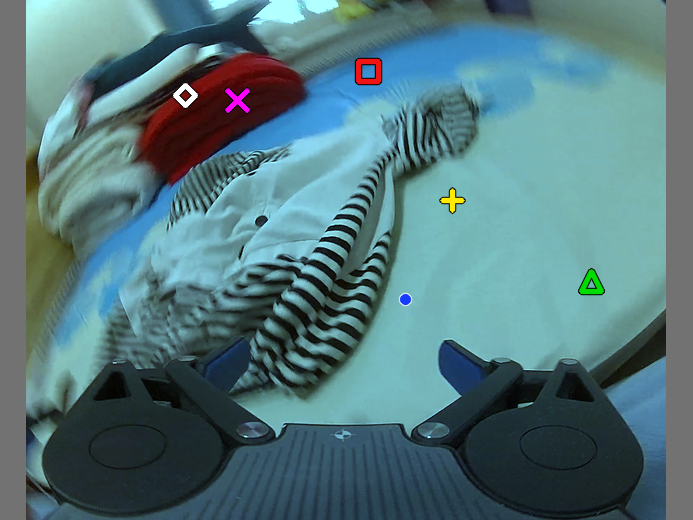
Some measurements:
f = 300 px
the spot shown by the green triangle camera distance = 0.23 meters.
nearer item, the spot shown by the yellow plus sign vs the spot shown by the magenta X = The spot shown by the yellow plus sign.
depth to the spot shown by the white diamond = 0.79 meters.
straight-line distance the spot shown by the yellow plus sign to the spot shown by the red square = 0.78 meters.
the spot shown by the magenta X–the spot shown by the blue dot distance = 0.85 meters.
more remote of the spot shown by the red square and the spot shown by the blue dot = The spot shown by the red square.
